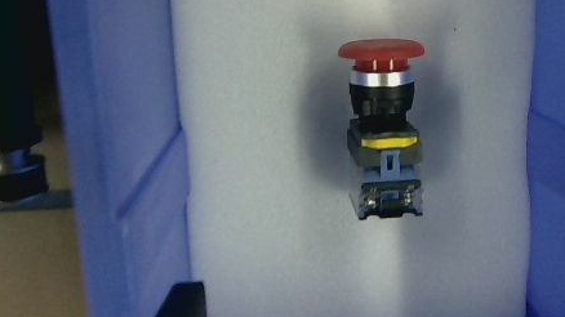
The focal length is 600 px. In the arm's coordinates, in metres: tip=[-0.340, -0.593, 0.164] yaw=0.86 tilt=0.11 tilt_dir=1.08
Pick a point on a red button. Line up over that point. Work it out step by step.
Red button: at (377, 56)
Where the gripper would land: (335, 164)
Error right in the image ≈ 0.017 m
Error up in the image ≈ 0.057 m
Image right, in the arm's axes = (cos(yaw), sin(yaw)) = (cos(0.86), sin(0.86)) = (0.652, 0.758)
Image up, in the arm's axes = (-sin(yaw), cos(yaw)) = (-0.758, 0.652)
Move = error right × image right + error up × image up = 0.017 × (0.652, 0.758) + 0.057 × (-0.758, 0.652) = (-0.032, 0.050) m
Goal = tip + move = (-0.340, -0.593) + (-0.032, 0.050) = (-0.372, -0.543) m
Distance to move = √((-0.032)² + 0.050²) = 0.059 m
Lined up already (within 0.02 m)? 0.059 ≥ 0.02, so no
